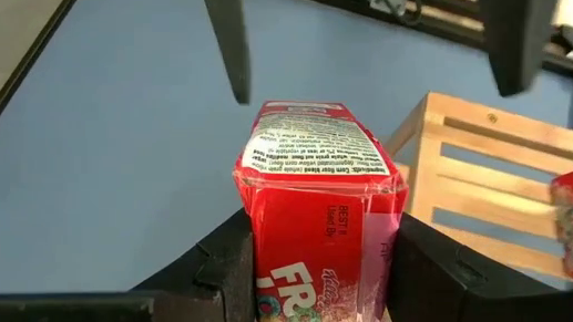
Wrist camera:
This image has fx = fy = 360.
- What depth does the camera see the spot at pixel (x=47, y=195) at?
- 0.410 m
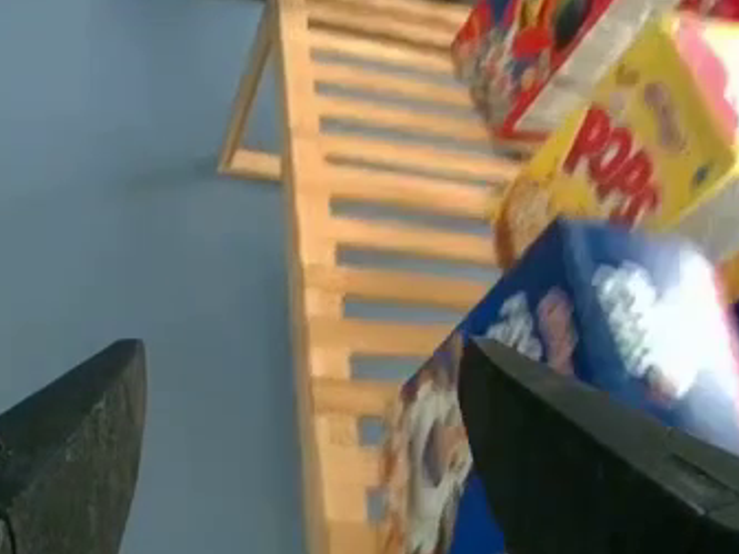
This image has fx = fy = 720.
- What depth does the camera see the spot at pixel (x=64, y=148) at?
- 0.495 m
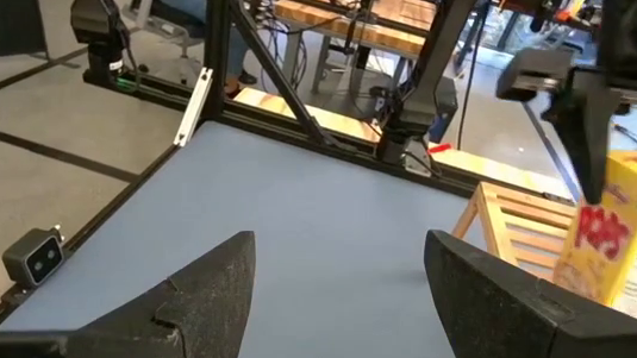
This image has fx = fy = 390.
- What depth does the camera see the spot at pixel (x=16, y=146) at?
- 1.838 m
